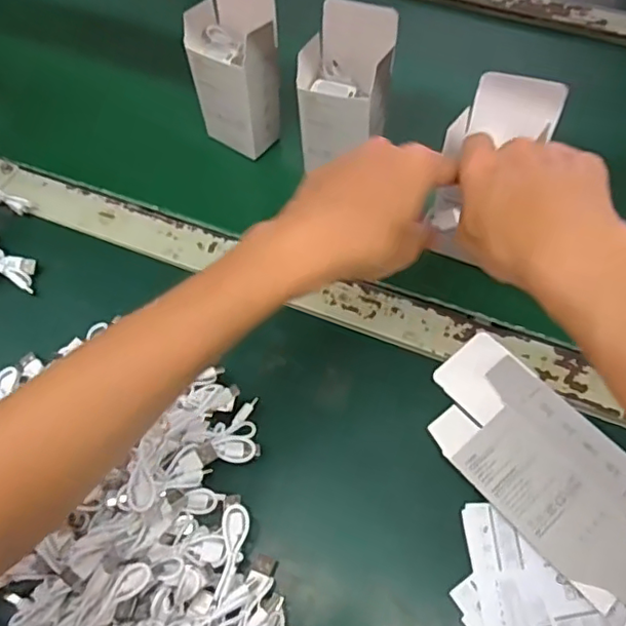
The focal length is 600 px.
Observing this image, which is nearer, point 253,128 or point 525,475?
point 525,475

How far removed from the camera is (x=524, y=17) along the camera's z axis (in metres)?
0.671

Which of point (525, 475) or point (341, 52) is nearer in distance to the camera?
point (525, 475)

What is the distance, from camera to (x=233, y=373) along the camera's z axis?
17.82 inches

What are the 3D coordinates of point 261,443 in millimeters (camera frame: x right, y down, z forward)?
(-37, 95, 434)

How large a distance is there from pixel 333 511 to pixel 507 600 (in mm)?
125

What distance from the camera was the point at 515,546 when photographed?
39.7cm

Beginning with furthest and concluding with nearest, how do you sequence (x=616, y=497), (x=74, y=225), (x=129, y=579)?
(x=74, y=225) > (x=616, y=497) > (x=129, y=579)

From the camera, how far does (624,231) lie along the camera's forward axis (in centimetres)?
29.8

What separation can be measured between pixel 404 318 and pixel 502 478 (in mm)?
143

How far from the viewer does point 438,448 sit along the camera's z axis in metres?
0.428

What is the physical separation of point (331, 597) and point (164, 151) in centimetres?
63.3

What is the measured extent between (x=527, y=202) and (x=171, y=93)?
24.15 inches

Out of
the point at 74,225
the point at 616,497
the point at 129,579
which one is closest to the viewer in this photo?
the point at 129,579

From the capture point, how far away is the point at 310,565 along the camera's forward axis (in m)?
0.402

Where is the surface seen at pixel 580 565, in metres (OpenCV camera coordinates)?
(0.173, 0.163, 0.386)

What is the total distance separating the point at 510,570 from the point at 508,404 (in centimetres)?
11.1

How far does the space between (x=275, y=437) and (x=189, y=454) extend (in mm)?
63

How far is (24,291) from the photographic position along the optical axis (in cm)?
49.5

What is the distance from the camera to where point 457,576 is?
15.49 inches

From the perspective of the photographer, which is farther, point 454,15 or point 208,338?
point 454,15

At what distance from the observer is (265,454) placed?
0.431 m

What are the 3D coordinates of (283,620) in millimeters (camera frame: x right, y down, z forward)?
(-18, 195, 383)
